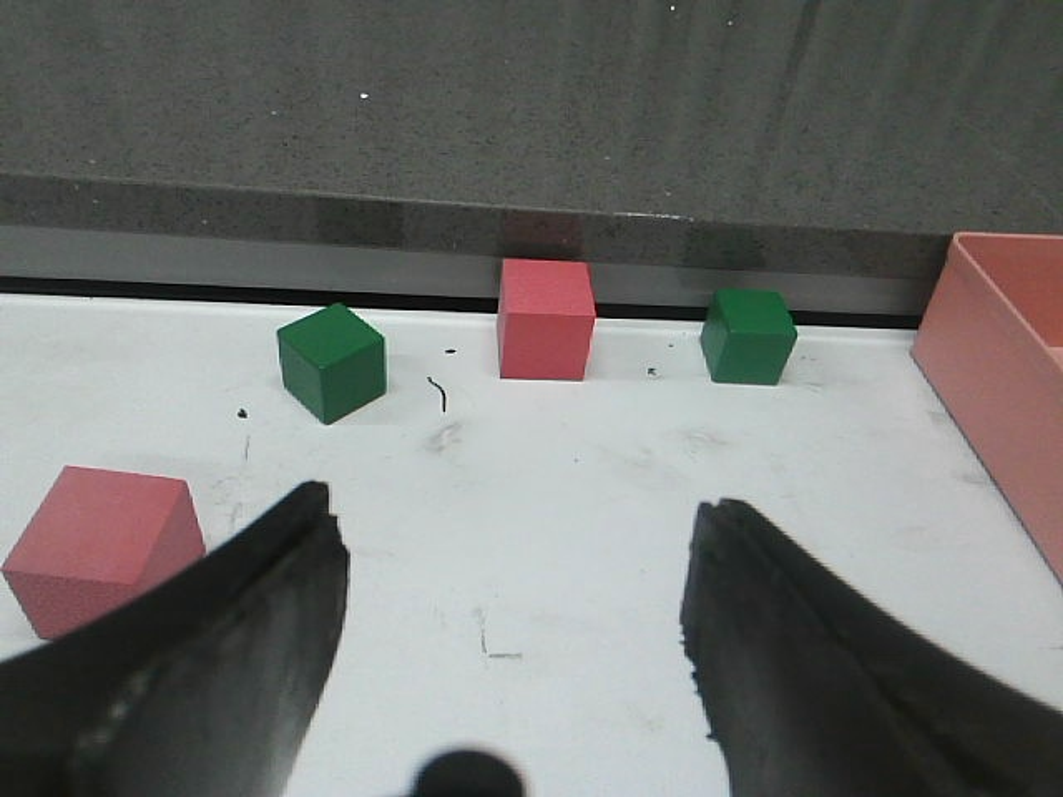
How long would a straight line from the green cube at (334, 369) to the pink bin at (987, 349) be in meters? That's roughly 0.420 m.
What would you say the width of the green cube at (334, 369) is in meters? Best guess: 0.072 m.
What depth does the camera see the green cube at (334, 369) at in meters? That's 0.494 m.
